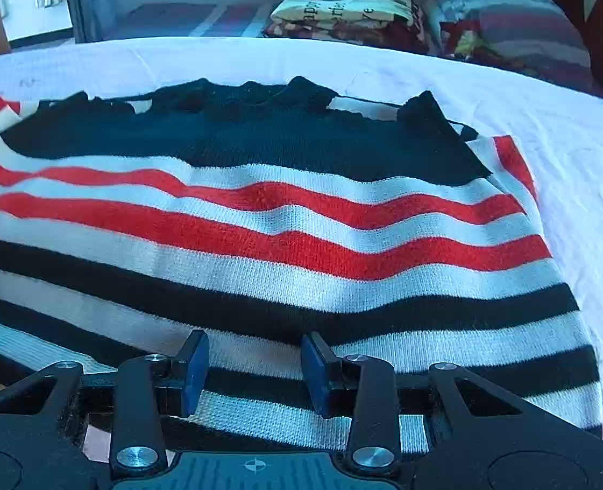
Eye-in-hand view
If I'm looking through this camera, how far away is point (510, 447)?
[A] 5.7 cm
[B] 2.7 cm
A

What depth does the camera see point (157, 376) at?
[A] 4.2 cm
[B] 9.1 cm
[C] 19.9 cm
B

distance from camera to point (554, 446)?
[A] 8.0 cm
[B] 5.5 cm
B

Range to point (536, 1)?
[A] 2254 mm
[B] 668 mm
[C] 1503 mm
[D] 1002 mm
D

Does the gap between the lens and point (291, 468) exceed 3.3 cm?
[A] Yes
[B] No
A

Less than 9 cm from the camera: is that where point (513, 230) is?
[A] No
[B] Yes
A

